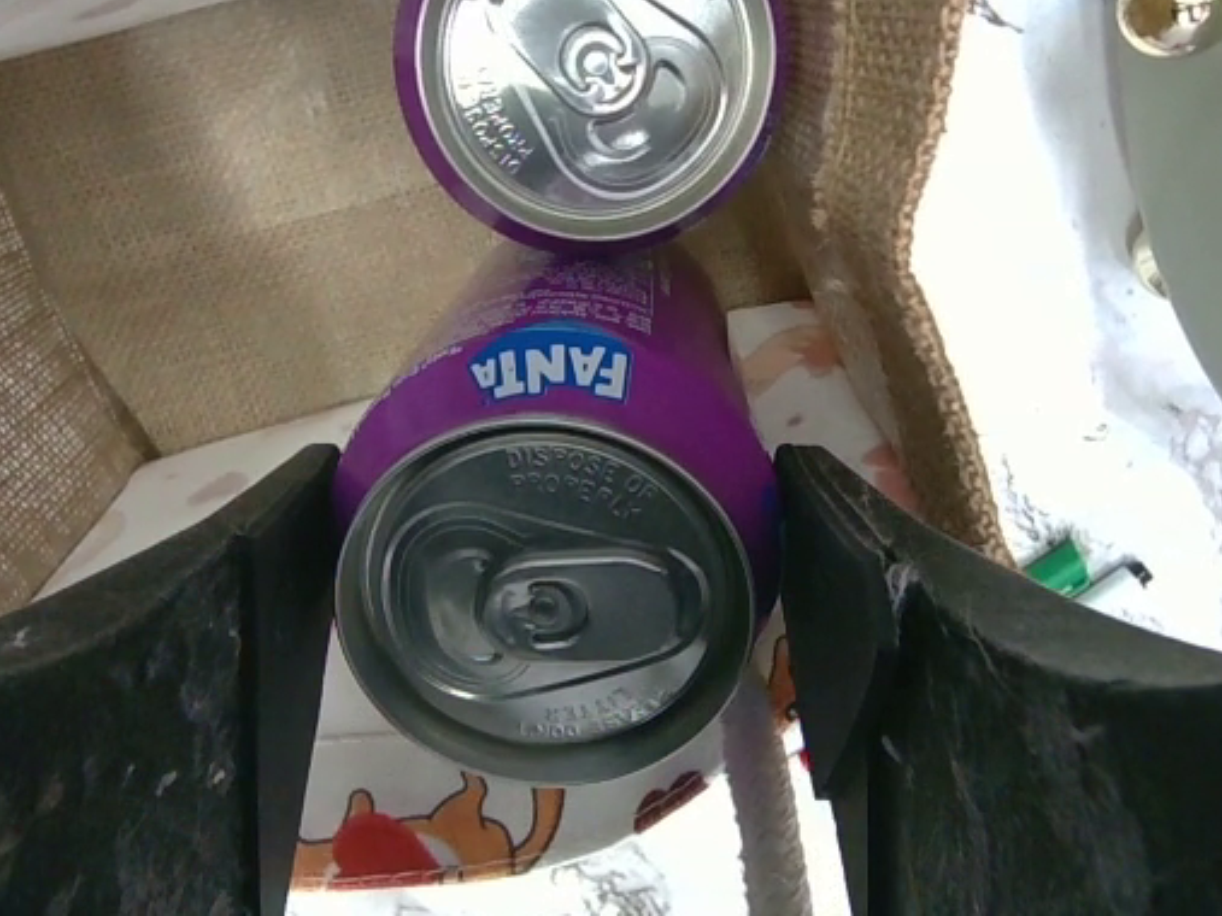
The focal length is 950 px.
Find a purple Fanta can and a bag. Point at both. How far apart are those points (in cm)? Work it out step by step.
Purple Fanta can: at (589, 61), depth: about 13.2 cm
Bag: at (138, 259), depth: about 26.5 cm
Gap across the image: about 13.0 cm
Depth gap = 26.5 - 13.2 = 13.3 cm
Distance = sqrt(gap across the image^2 + depth gap^2) = sqrt(13.0^2 + 13.3^2) = 18.6 cm
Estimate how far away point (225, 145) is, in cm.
25.5
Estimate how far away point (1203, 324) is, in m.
0.226
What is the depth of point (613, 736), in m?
0.126
